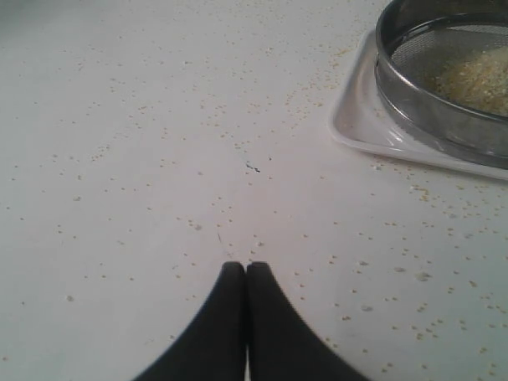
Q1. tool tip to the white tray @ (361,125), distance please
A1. ~0.258 m.

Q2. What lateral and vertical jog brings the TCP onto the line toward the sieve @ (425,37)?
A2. 0.178 m to the right, 0.062 m up.

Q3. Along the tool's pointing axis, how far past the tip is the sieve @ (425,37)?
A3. ~0.323 m.

